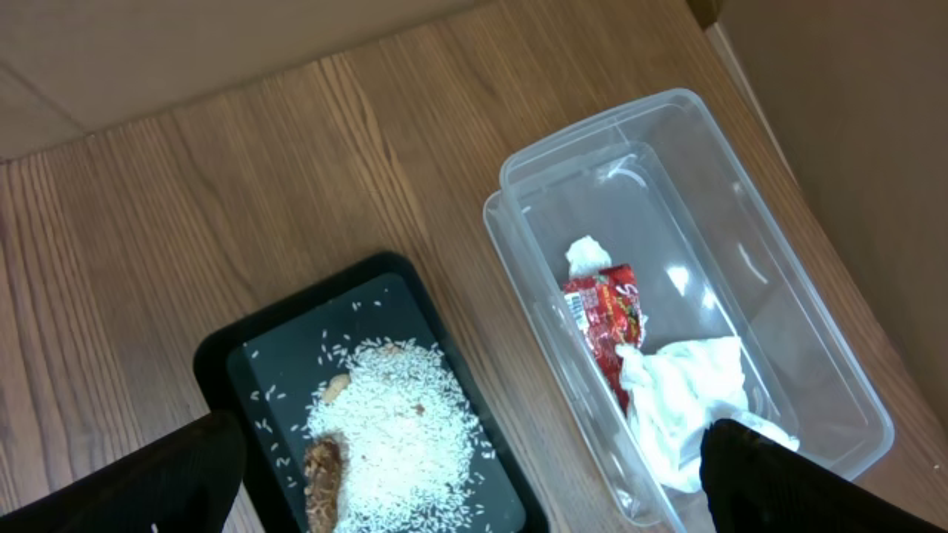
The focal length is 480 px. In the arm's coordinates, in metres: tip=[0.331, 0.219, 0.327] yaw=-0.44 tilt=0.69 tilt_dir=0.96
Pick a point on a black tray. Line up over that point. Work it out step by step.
Black tray: pixel (261, 354)
Going straight down, the gripper lands at: (419, 391)
Gap right in the picture ≈ -0.133 m
Gap up in the picture ≈ 0.028 m
Picture right, in the arm's axes = (cos(yaw), sin(yaw)) = (cos(-0.44), sin(-0.44)) = (0.905, -0.426)
Picture up, in the arm's axes = (-sin(yaw), cos(yaw)) = (0.426, 0.905)
Move = gap right × picture right + gap up × picture up = -0.133 × (0.905, -0.426) + 0.028 × (0.426, 0.905) = (-0.108, 0.082) m
Target = tip + move = (0.331, 0.219) + (-0.108, 0.082) = (0.223, 0.301) m
Distance to move = √((-0.108)² + 0.082²) = 0.136 m
Lined up to begin with (within 0.02 m)? 0.136 ≥ 0.02, so no
